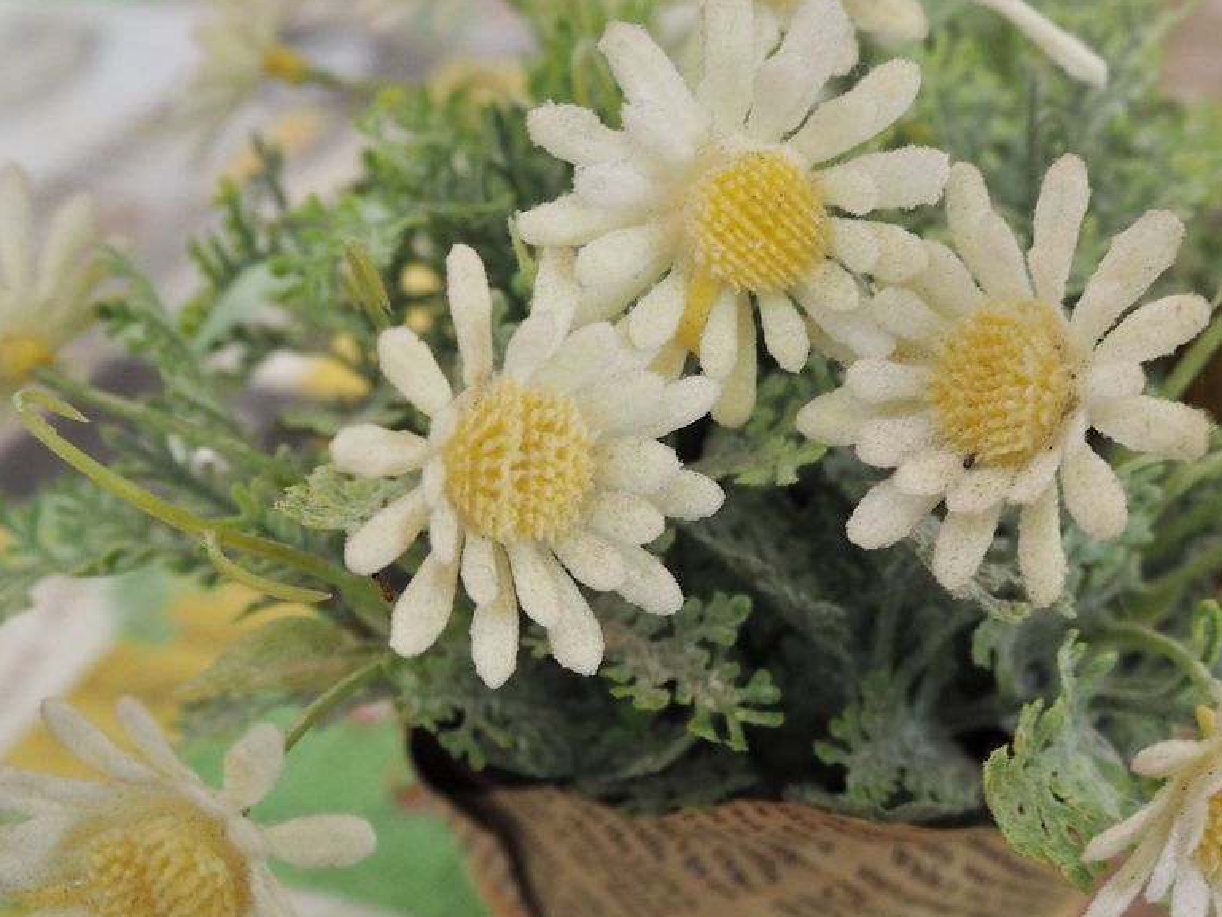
**Question:** I'd like the real length of the white petal located at (1057, 226), please. Round it.
**Answer:** Approximately 2 centimeters.

**Question:** How far back from the lens is the yellow flower center located at (166, 890)? Round it.
**Answer:** Estimated at 25 centimeters.

**Question:** I'm trying to tell which is farther from the camera, the white petal located at (1057, 226) or the green foliage located at (777, 551).
**Answer:** I think the green foliage.

